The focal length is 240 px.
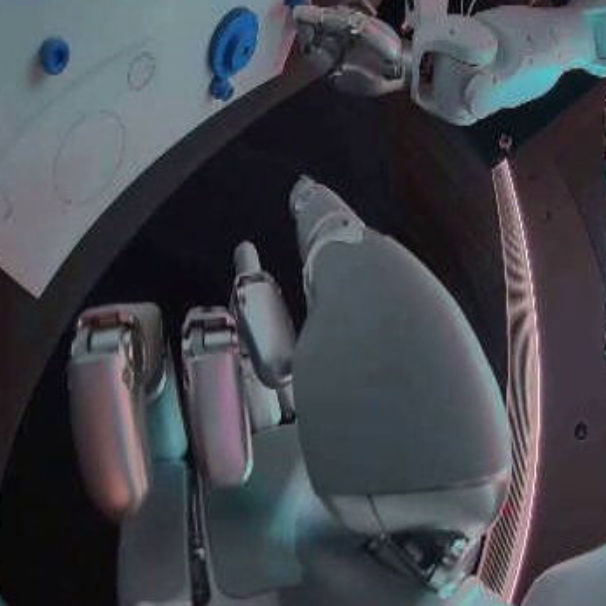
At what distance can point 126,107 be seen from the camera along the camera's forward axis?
0.12 metres

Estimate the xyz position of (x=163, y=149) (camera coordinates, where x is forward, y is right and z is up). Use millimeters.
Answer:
(196, -146, 123)

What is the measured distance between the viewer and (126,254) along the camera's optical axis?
0.24 metres

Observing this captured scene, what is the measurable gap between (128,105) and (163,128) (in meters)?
0.06

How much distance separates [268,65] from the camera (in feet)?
0.85

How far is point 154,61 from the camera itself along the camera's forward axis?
0.12 meters

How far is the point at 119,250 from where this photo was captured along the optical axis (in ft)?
0.76

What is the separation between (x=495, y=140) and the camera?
1.72 meters

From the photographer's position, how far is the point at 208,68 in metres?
0.17

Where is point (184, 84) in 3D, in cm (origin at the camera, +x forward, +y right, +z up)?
(16.1, -11.1, 15.6)

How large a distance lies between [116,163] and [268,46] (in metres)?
0.21

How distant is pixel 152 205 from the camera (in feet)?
0.83

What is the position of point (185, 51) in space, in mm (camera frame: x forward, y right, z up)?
(135, -100, 163)

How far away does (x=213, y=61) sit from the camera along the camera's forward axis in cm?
16.3
